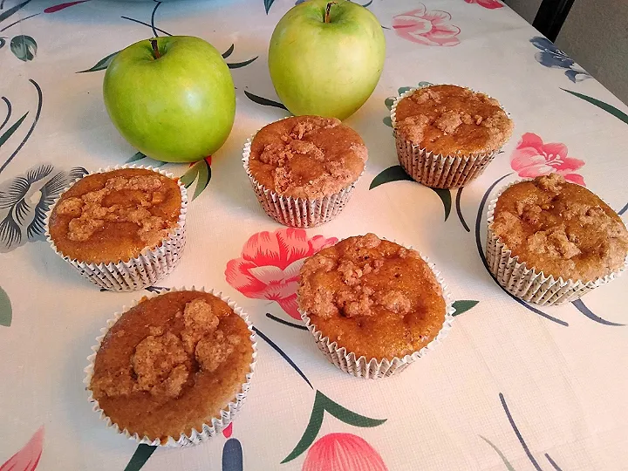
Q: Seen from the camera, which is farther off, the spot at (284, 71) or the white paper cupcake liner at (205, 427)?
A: Farther: the spot at (284, 71)
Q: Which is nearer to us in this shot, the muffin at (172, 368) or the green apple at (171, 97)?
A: I'd say the muffin.
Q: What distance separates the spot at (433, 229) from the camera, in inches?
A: The depth is 15.0 inches.
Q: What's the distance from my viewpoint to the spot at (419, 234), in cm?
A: Somewhere near 37.9 centimeters.
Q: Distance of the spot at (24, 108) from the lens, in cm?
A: The spot at (24, 108) sits about 44.5 centimeters away.
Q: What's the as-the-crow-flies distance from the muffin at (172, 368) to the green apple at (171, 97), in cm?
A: Best guess: 14.4 centimeters.
